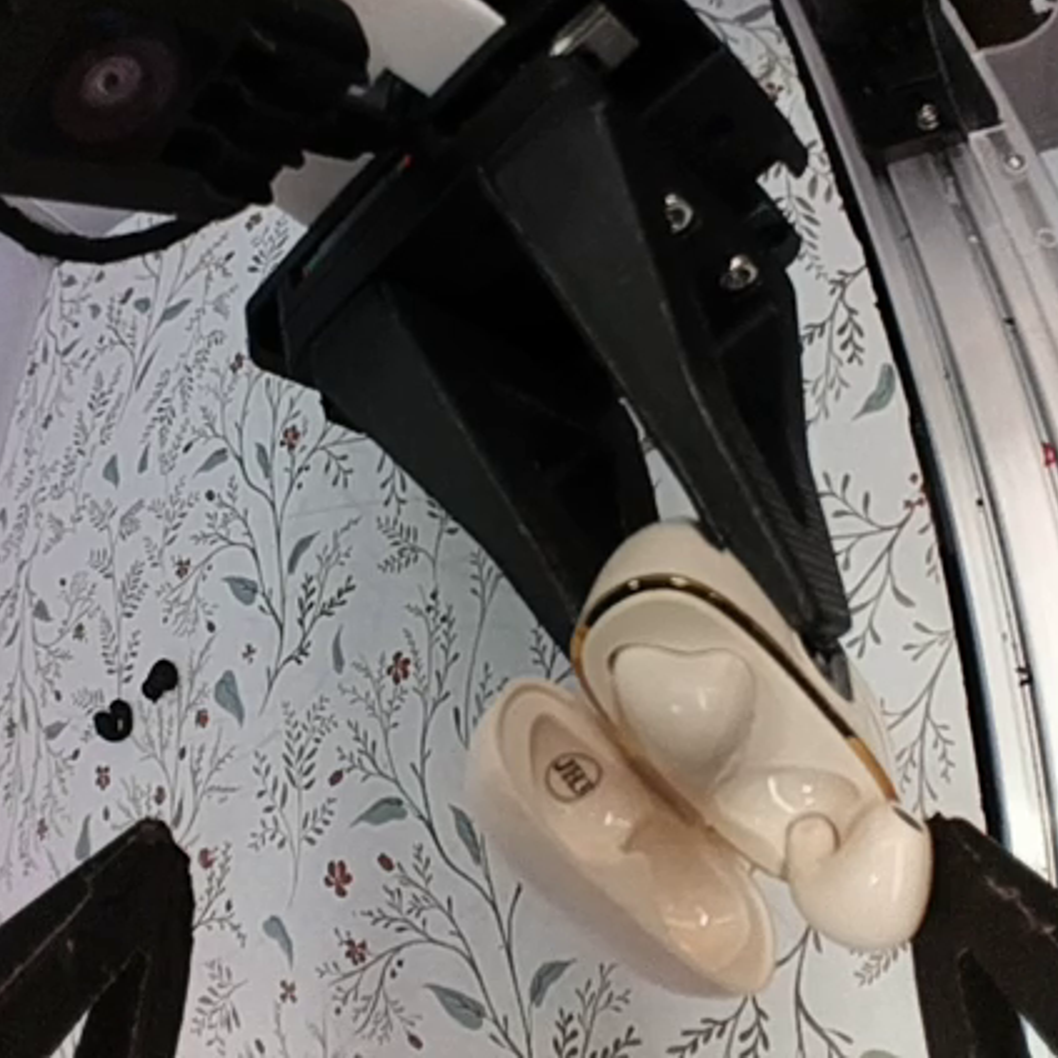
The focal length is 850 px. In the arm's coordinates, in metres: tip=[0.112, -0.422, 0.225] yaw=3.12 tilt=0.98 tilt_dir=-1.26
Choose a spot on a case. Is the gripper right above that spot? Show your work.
Case: pixel (719, 696)
Where the gripper would land: (550, 878)
Gap right in the image ~ 0.023 m
Gap up in the image ~ 0.019 m
Image right, in the arm's axes = (cos(yaw), sin(yaw)) = (cos(3.12), sin(3.12)) = (-1.000, 0.022)
Image up, in the arm's axes = (-sin(yaw), cos(yaw)) = (-0.022, -1.000)
Move = gap right * image right + gap up * image up = 0.023 * (-1.000, 0.022) + 0.019 * (-0.022, -1.000) = (-0.023, -0.018) m
New position = tip + move = (0.112, -0.422) + (-0.023, -0.018) = (0.089, -0.440) m
Distance to move = sqrt((-0.023)**2 + (-0.018)**2) = 0.029 m
Lined up (within 0.02 m)? 0.029 >= 0.02, so no
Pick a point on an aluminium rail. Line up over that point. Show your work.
Aluminium rail: pixel (1056, 483)
Where the gripper would land: (550, 878)
Gap right in the image ~ 0.104 m
Gap up in the image ~ 0.116 m
Image right, in the arm's axes = (cos(yaw), sin(yaw)) = (cos(3.12), sin(3.12)) = (-1.000, 0.022)
Image up, in the arm's axes = (-sin(yaw), cos(yaw)) = (-0.022, -1.000)
Move = gap right * image right + gap up * image up = 0.104 * (-1.000, 0.022) + 0.116 * (-0.022, -1.000) = (-0.107, -0.114) m
New position = tip + move = (0.112, -0.422) + (-0.107, -0.114) = (0.005, -0.536) m
Distance to move = sqrt((-0.107)**2 + (-0.114)**2) = 0.156 m
Lined up to begin with (within 0.02 m)? 0.156 >= 0.02, so no
